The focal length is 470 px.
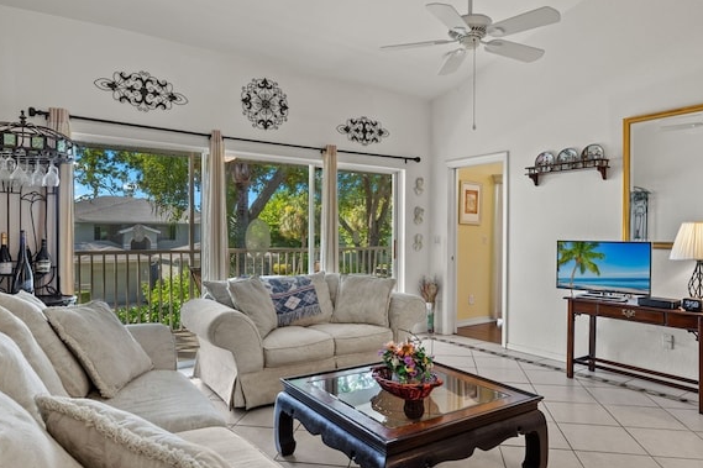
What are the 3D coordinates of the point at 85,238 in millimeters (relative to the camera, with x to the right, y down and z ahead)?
(-2205, 42, 3968)

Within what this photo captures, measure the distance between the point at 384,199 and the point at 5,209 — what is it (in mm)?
3716

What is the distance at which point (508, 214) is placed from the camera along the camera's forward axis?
5.06 metres

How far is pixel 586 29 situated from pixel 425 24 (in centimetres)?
148

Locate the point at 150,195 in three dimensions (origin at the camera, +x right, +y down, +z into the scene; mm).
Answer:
(-1778, -337, 4218)

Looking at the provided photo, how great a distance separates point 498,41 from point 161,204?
10.1 ft

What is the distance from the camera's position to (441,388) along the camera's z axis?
8.17 feet

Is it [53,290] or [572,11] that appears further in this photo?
[572,11]

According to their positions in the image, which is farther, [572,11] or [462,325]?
[462,325]

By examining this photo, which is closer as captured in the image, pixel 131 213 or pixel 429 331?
pixel 131 213

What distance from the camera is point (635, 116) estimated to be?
3.99 meters

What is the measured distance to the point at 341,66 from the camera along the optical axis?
4.87 metres

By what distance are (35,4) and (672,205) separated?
508 centimetres

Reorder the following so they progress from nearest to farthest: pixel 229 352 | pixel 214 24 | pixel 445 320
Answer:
pixel 229 352 < pixel 214 24 < pixel 445 320

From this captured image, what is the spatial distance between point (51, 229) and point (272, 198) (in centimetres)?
195

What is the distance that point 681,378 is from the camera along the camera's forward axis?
3502 mm

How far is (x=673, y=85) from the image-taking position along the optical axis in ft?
12.4

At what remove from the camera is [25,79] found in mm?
3546

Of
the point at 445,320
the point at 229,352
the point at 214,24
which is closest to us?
the point at 229,352

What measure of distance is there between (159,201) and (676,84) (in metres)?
4.44

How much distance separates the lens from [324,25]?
415 centimetres

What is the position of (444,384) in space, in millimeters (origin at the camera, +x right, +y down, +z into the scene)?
(504, 819, 2556)

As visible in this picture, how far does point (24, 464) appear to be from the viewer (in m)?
0.73
